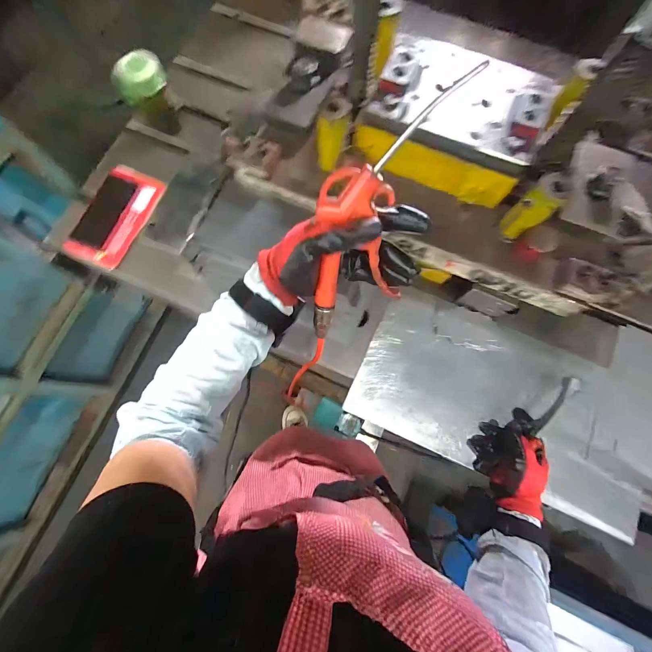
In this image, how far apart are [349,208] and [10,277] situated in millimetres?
1057

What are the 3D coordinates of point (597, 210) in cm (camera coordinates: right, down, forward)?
(40.3, -17.1, 45.9)

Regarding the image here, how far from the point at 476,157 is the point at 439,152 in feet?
0.16

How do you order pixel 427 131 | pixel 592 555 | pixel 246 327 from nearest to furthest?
pixel 246 327 → pixel 427 131 → pixel 592 555

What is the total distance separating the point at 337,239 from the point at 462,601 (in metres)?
0.29

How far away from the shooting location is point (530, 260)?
1.492 ft

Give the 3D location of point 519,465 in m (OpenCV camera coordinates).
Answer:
(0.275, 0.198, 0.441)

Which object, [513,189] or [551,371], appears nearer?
[513,189]

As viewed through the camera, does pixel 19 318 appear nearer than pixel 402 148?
No

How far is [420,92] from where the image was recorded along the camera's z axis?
0.43 m

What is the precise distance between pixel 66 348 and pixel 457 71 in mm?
1328

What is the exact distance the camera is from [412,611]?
19.7 centimetres

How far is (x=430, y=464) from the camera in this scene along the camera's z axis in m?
1.42

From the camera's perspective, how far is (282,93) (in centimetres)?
50.1

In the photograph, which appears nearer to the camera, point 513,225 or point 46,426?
point 513,225

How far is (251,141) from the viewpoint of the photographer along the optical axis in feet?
1.49

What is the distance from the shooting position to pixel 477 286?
1.691 ft

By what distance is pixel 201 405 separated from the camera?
0.30 m

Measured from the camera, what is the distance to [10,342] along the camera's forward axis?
0.91m

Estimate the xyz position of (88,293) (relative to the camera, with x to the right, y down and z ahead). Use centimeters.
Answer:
(-82.2, -11.2, 107.2)

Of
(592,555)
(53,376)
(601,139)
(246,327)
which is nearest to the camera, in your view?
(246,327)

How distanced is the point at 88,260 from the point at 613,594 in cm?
204.1

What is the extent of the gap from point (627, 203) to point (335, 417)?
3.408 feet
